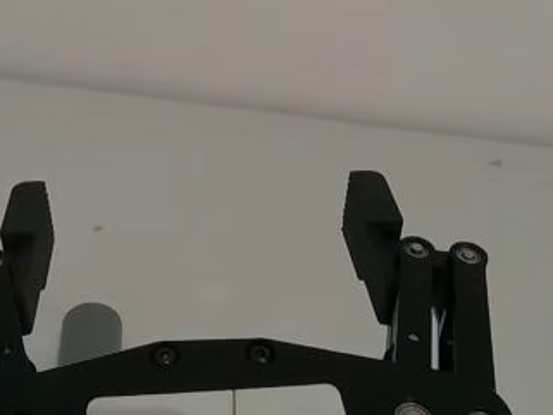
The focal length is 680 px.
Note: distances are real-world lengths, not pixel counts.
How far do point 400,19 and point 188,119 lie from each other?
17.0cm

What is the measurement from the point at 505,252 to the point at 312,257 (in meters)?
0.108

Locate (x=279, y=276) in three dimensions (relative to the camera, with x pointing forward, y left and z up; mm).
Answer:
(382, -1, -37)

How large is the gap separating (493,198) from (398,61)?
12.1 cm

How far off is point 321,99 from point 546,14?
6.40 inches

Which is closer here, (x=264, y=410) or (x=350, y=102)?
(x=264, y=410)

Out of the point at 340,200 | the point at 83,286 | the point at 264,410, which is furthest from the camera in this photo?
the point at 340,200

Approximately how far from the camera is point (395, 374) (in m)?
0.126

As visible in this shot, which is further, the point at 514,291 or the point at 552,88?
the point at 552,88

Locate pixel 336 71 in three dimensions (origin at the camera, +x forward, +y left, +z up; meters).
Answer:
(0.511, -0.044, 0.102)

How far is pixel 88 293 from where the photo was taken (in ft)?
1.196

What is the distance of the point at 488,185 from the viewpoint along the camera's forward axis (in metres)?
0.464

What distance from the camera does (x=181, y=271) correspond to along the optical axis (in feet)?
1.252

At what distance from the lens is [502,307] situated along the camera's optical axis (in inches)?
14.68

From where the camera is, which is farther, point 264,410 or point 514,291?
point 514,291

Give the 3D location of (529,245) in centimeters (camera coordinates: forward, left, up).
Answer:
(41.4, -14.1, -2.0)

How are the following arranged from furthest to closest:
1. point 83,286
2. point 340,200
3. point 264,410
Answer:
point 340,200 > point 83,286 > point 264,410

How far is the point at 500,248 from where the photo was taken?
0.411m

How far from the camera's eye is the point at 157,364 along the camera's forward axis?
12.2cm

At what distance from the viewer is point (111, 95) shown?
20.98 inches

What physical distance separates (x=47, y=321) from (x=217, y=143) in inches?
7.60

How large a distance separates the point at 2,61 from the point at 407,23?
32.4 centimetres

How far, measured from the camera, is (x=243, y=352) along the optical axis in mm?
127
